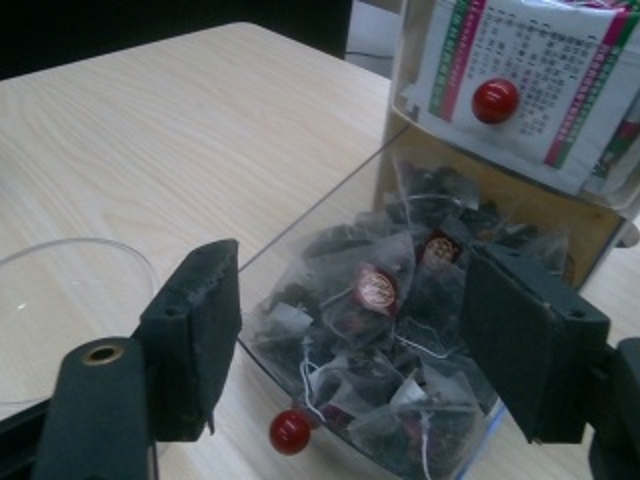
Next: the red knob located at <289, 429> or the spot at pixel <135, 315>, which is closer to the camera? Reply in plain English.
Between the spot at pixel <135, 315> and the red knob located at <289, 429>, the nearer to the camera turns out to be the red knob located at <289, 429>.

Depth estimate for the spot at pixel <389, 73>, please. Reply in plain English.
The depth of the spot at pixel <389, 73> is 194.0 cm.

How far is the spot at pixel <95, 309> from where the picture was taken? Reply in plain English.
The scene depth at the spot at pixel <95, 309> is 25.6 cm.

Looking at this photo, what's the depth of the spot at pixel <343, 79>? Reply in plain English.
The spot at pixel <343, 79> has a depth from the camera of 48.7 cm.

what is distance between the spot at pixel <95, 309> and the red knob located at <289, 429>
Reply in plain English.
Going straight from the spot at pixel <95, 309> to the red knob located at <289, 429> covers 15.1 cm.

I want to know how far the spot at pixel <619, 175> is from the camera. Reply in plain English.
The spot at pixel <619, 175> lies at roughly 17.4 cm from the camera.

